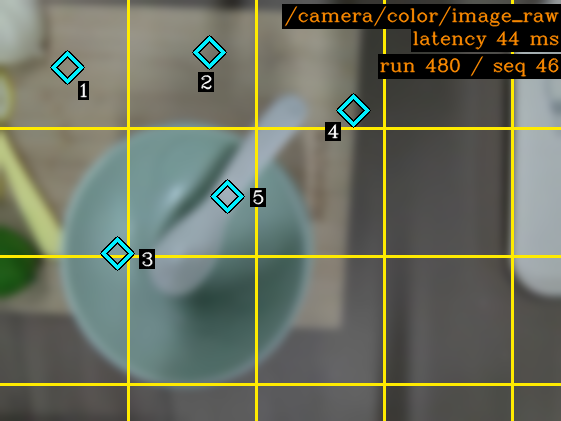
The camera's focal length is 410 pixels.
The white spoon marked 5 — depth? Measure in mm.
216
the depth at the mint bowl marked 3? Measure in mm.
252
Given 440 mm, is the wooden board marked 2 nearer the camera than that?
yes
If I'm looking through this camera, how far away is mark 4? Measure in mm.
304
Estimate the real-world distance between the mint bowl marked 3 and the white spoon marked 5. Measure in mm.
89
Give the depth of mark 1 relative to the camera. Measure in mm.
308
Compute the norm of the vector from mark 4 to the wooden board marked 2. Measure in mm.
116
